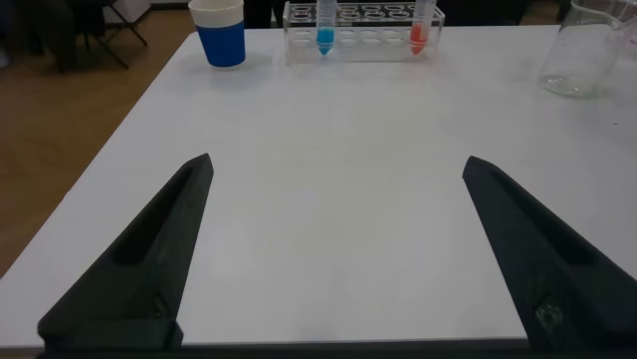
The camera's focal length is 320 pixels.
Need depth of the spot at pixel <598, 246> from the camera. It's 10.4 inches away.
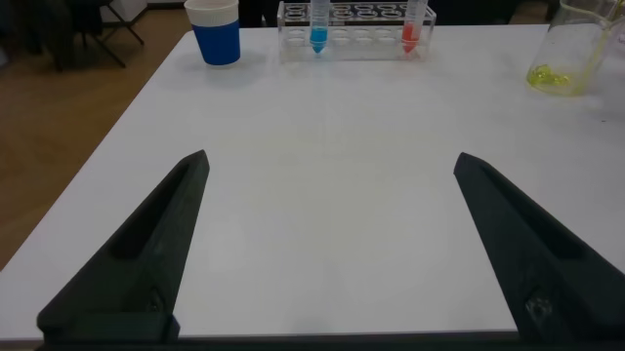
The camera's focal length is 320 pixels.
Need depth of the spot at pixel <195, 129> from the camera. It's 15.1 inches away.
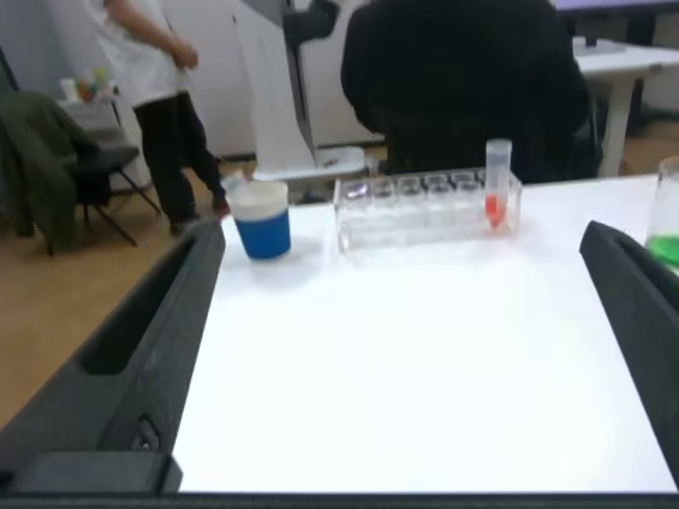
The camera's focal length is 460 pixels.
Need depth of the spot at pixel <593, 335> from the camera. It's 16.2 inches away.
